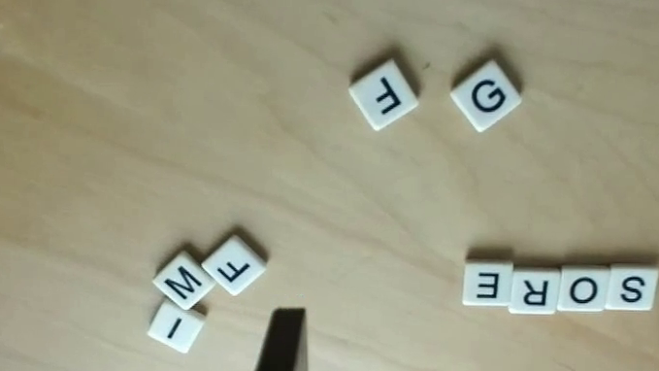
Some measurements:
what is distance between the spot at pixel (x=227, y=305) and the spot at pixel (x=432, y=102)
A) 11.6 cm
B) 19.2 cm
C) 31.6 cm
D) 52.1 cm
A)

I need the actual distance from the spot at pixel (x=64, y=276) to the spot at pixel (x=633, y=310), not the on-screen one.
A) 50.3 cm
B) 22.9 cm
B)

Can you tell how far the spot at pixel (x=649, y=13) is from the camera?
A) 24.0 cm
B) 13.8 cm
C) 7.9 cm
A)

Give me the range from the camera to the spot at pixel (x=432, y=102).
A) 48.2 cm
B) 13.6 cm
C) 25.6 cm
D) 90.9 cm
C)

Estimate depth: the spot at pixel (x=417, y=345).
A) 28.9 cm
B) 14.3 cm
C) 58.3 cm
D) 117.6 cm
A)

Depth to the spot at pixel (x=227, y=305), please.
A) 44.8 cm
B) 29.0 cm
B)

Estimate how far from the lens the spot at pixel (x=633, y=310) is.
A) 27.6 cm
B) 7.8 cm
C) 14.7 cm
A)

